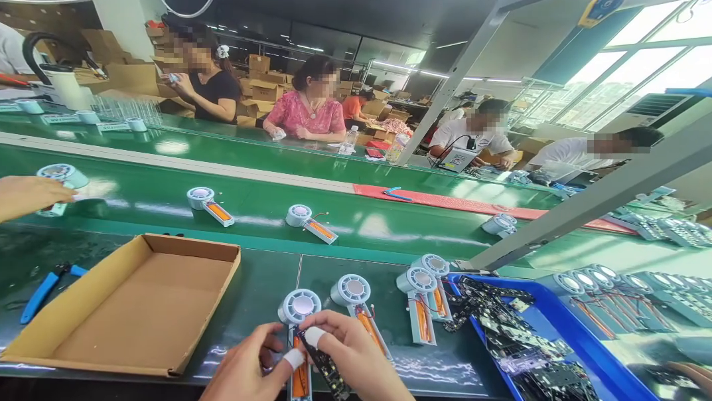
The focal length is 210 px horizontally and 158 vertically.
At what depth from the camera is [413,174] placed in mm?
1292

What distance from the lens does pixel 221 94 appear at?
1.105 meters

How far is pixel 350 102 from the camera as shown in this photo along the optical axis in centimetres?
282.4

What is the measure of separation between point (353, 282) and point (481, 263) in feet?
1.213

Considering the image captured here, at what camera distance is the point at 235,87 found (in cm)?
112.0

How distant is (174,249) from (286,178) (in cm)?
44.5

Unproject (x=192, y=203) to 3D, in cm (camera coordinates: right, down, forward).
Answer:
(-41.3, 1.2, 46.6)

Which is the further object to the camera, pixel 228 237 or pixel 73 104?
pixel 73 104

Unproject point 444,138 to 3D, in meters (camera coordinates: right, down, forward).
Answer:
(0.635, -0.617, 1.659)

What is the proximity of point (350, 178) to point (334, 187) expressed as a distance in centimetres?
52.5

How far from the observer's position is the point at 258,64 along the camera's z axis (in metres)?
3.664

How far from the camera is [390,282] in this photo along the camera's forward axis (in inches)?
18.95

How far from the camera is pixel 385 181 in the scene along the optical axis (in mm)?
1377

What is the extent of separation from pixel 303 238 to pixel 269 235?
0.281 ft

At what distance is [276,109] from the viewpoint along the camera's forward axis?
3.533 feet

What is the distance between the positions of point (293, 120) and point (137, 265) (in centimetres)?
109.6

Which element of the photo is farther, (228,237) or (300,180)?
(300,180)

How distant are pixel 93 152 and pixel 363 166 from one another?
109.9 cm

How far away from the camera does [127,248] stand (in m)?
0.289

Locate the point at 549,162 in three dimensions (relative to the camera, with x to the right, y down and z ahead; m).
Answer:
(1.252, -0.339, 1.624)
